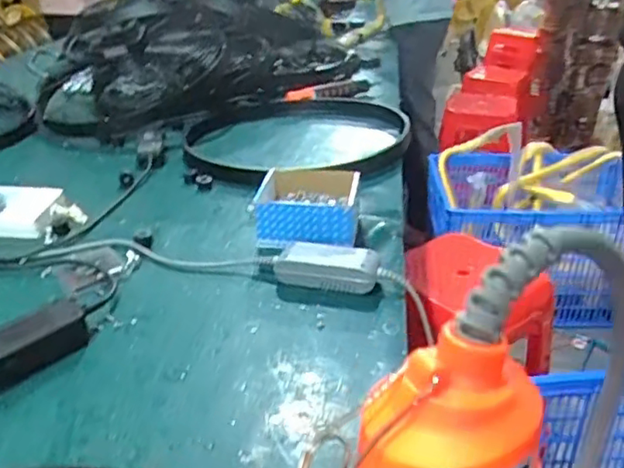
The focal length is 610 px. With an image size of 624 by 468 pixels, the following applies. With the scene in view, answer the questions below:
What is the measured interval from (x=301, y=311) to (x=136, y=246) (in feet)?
0.87

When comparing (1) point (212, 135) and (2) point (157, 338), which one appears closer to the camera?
(2) point (157, 338)

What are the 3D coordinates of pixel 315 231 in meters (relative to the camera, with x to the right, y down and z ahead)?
(0.005, -0.003, 0.793)

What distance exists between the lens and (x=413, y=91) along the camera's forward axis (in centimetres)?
209.4

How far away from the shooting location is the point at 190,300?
2.372 ft

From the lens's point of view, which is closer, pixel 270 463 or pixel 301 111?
pixel 270 463

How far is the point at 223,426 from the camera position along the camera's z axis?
1.800 ft

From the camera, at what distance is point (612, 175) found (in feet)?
5.92

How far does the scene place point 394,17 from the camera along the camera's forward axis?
209.0 cm

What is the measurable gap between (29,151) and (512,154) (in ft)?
4.59

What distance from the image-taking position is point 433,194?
1882 millimetres

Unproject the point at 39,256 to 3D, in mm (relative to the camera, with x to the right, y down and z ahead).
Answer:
(-364, 30, 821)

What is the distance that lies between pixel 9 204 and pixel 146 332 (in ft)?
1.17

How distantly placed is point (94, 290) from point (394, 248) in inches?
14.86

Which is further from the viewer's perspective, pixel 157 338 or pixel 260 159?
pixel 260 159

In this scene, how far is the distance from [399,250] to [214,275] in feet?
0.79

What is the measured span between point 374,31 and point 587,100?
1.02 meters

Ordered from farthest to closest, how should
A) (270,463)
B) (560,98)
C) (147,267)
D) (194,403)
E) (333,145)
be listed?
(560,98), (333,145), (147,267), (194,403), (270,463)

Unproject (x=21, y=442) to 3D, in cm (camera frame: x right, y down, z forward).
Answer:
(-26.1, 18.8, 54.2)

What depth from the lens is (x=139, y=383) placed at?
1.962 feet

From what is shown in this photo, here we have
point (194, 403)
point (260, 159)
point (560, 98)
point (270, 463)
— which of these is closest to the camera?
point (270, 463)

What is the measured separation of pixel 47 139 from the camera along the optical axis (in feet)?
4.11

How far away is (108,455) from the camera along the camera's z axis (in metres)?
0.52
